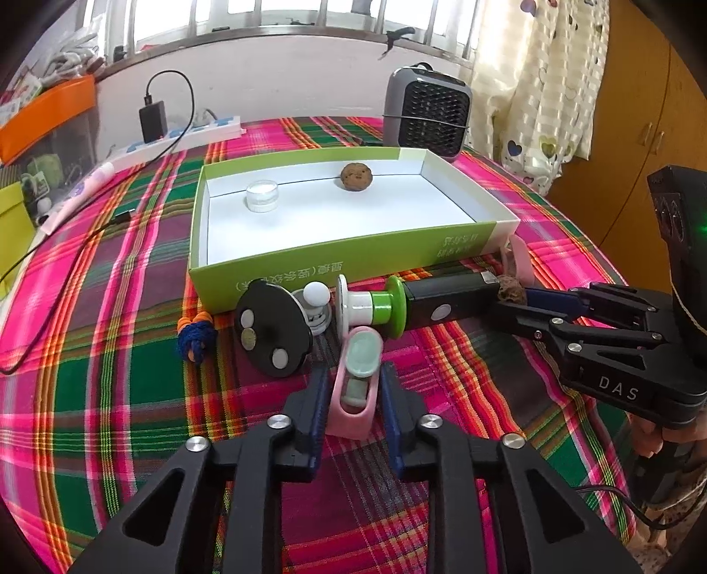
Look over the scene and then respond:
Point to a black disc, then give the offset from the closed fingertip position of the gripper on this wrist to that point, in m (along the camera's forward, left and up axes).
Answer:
(270,329), offset (-0.013, 0.037, 0.021)

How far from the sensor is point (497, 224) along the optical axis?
0.179 m

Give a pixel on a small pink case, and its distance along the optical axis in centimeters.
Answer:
[354, 389], 10.7 centimeters

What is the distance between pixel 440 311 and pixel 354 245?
5.9 cm

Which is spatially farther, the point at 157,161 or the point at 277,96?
the point at 277,96

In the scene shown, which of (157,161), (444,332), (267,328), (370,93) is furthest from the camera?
(370,93)

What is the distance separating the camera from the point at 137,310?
13.5cm

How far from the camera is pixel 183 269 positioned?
160 mm

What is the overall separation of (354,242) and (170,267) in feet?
0.432

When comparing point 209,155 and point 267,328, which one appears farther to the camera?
point 209,155

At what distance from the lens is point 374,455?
0.346 feet

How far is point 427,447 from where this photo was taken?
2.74 inches

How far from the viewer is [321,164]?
241mm

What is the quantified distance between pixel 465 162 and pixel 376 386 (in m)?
0.410

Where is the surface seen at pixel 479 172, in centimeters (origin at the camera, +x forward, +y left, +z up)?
(35.2, -19.2, 19.4)

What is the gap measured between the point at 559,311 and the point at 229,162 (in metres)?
0.288

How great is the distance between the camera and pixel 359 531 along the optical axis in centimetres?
8.2

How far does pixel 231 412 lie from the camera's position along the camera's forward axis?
110 mm

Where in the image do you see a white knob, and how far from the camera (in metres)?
(316, 300), 0.122 metres

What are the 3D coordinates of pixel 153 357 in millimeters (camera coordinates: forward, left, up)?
(119, 111, -32)
